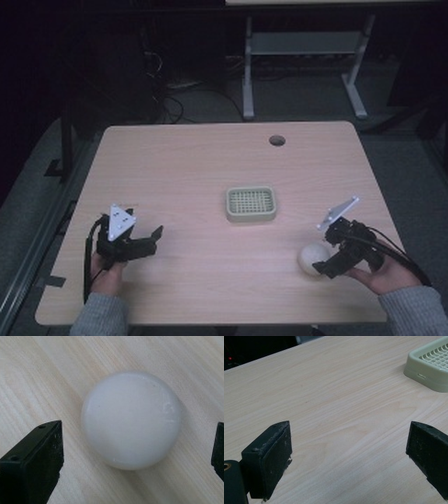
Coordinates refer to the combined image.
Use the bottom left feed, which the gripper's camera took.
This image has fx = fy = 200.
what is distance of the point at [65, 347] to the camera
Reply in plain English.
In this image, the depth of the point at [65, 347] is roughly 164 millimeters.
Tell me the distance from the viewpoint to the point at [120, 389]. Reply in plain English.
The point at [120, 389] lies at roughly 123 millimeters from the camera.
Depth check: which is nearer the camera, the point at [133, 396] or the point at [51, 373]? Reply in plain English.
Comparing how far the point at [133, 396] and the point at [51, 373] are from the camera, the nearer is the point at [133, 396].
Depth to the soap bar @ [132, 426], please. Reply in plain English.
The picture puts the soap bar @ [132, 426] at a depth of 121 millimeters.
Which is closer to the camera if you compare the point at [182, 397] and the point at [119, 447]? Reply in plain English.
Of the point at [182, 397] and the point at [119, 447], the shallower in depth is the point at [119, 447].
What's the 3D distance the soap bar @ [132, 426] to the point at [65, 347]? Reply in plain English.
Measured point to point, the soap bar @ [132, 426] and the point at [65, 347] are 92 millimeters apart.
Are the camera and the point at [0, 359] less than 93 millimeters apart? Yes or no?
no
